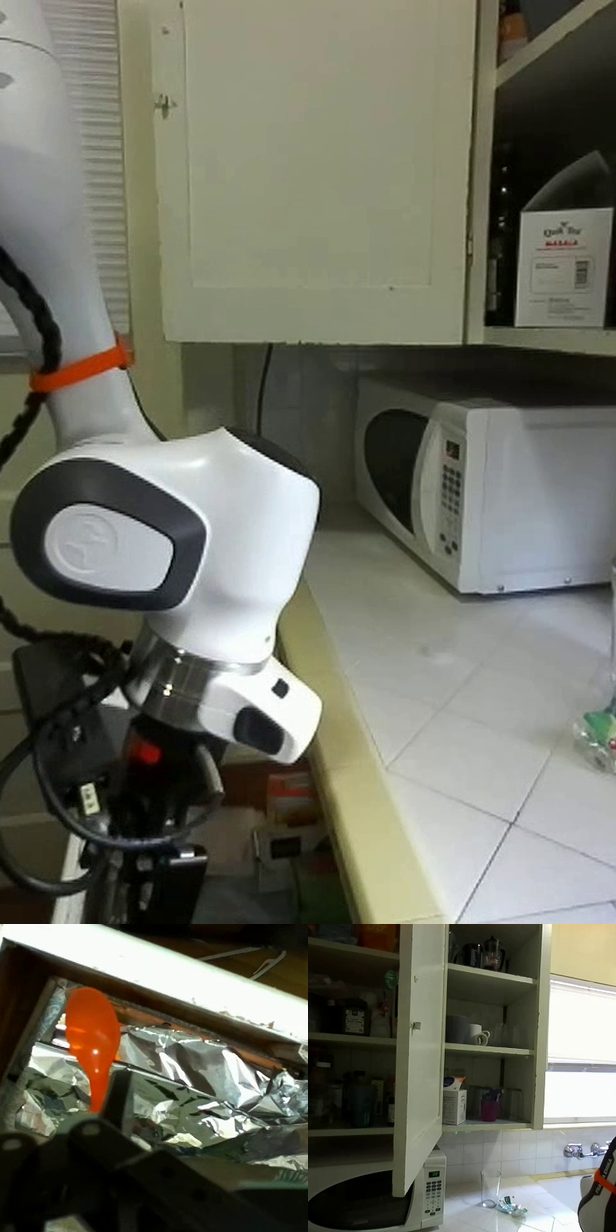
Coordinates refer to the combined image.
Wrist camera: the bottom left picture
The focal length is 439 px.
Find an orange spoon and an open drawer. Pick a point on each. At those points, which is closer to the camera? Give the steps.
Orange spoon: pixel (91, 1027), depth ≈ 26.4 cm
Open drawer: pixel (163, 965), depth ≈ 22.6 cm
Compare the depths: 22.6 < 26.4
Closer to the camera: open drawer
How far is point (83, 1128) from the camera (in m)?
0.114
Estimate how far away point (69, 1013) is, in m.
0.262
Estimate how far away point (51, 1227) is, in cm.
30.7
